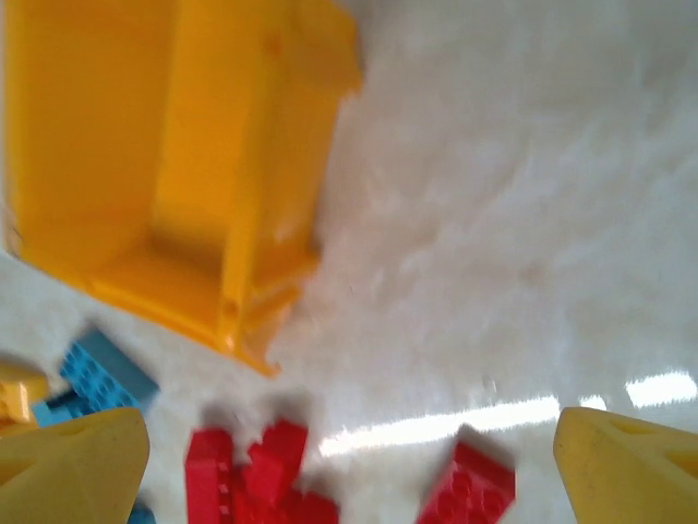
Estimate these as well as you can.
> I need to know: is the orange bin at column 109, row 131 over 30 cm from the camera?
no
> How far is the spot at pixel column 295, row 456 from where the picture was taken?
23.9 cm
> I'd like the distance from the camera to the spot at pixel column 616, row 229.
17.5 cm
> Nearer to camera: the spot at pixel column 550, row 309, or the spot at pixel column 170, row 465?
the spot at pixel column 550, row 309
